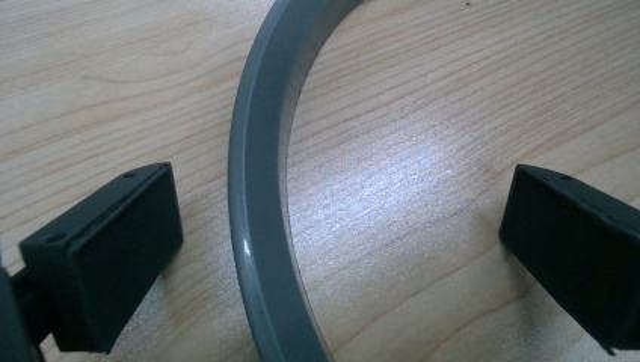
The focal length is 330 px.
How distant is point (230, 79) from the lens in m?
0.12

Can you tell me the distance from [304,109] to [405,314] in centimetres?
7.2

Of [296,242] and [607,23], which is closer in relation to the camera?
[296,242]

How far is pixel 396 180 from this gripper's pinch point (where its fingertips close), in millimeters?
17

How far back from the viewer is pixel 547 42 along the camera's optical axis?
127 mm

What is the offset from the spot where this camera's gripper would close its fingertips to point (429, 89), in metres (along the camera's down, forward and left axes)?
(-0.035, 0.006, -0.030)

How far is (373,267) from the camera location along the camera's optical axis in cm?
9.3

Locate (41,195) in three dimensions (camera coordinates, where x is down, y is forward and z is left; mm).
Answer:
(4, 99, 85)

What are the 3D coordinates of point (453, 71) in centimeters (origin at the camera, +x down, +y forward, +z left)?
(-4.1, 12.1, -5.0)

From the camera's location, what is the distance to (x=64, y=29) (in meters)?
0.13

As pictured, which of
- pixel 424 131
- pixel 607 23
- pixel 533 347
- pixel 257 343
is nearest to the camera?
pixel 257 343

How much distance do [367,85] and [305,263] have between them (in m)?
0.07

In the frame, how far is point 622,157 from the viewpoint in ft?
0.35

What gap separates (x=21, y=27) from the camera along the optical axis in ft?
0.41

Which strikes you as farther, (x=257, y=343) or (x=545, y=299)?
(x=545, y=299)

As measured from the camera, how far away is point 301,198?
100mm

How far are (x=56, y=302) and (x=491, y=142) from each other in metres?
0.12

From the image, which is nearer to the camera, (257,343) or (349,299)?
(257,343)

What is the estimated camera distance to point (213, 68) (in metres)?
0.12

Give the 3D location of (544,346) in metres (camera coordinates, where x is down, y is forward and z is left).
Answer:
(0.044, 0.086, -0.059)

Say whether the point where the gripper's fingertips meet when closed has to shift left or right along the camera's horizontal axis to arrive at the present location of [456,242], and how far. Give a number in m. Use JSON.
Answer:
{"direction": "right", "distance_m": 0.030}

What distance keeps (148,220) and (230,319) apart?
3.5 cm

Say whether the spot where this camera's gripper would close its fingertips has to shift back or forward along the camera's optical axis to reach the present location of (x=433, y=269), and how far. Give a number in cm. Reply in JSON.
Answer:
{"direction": "back", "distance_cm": 1.9}

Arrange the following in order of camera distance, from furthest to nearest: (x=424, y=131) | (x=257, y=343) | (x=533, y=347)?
(x=424, y=131), (x=533, y=347), (x=257, y=343)

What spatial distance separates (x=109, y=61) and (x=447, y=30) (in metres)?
0.13

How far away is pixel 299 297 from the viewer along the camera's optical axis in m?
0.07

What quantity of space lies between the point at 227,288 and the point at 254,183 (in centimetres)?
3.3
